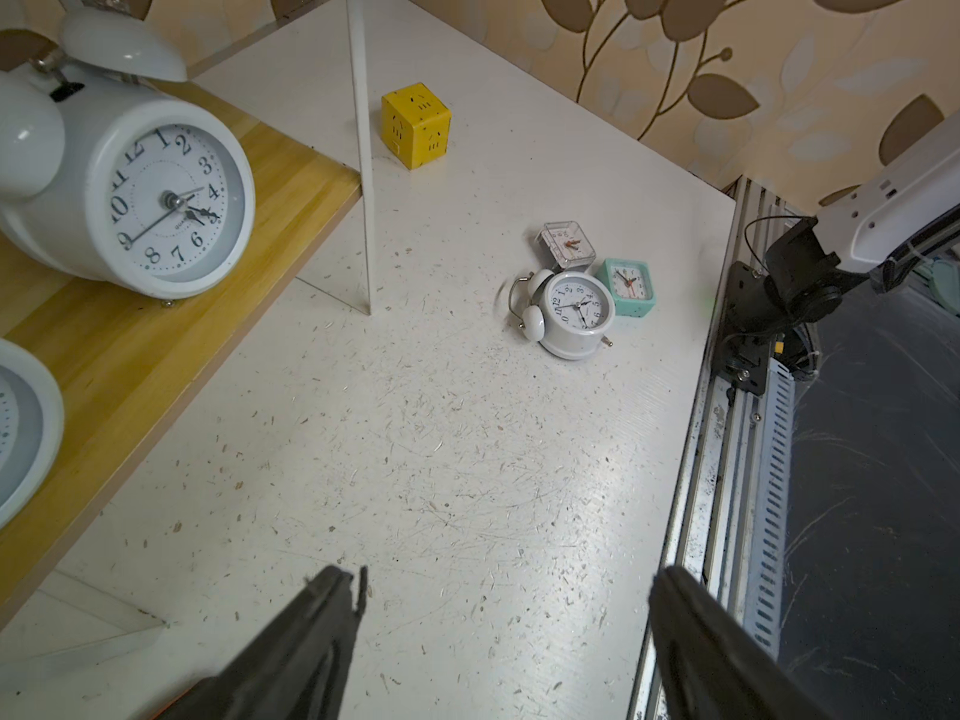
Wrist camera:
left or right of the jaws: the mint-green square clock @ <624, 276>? Right.
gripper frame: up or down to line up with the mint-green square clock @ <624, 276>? Down.
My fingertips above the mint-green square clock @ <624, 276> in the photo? No.
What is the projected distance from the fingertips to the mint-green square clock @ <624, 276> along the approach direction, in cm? Roughly 41.8 centimeters.
